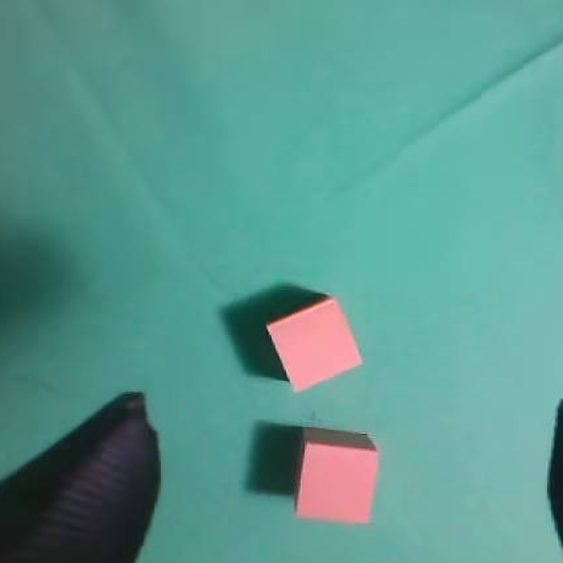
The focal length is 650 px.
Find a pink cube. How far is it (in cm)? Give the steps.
Position in the image: (338, 475)
Edges: (300, 472), (375, 481)
Apparent span = sqrt((375 - 300)^2 + (481 - 472)^2) = 76 px
Real span: about 3.2 cm
Distance = focal length * real span / apparent span = 650 * 3.2 / 76 = 27.4 cm
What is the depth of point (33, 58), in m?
0.28
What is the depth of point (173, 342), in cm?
28.5
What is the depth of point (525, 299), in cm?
30.7
